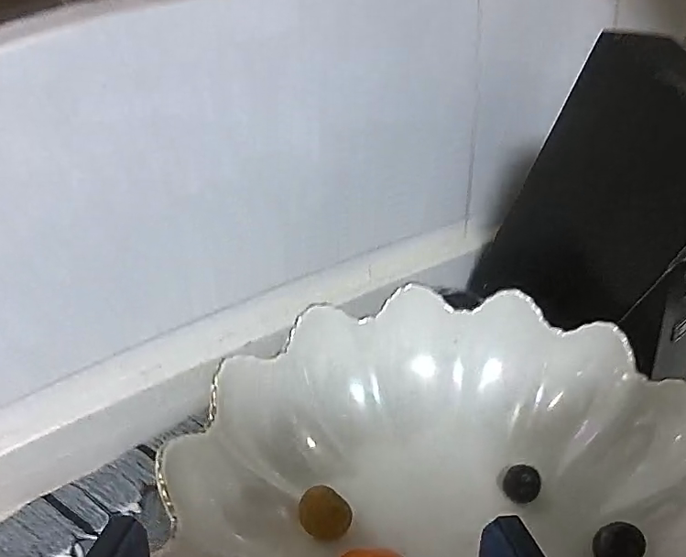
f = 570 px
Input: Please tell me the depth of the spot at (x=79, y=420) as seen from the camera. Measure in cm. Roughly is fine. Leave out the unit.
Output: 29
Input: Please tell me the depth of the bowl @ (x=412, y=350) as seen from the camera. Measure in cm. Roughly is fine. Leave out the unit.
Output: 33
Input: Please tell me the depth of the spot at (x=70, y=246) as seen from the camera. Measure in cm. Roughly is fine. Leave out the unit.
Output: 26
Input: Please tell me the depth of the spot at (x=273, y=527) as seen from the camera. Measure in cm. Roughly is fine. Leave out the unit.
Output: 26
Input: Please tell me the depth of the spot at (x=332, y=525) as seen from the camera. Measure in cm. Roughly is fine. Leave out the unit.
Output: 26
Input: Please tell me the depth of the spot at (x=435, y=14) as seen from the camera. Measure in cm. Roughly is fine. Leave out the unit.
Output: 33
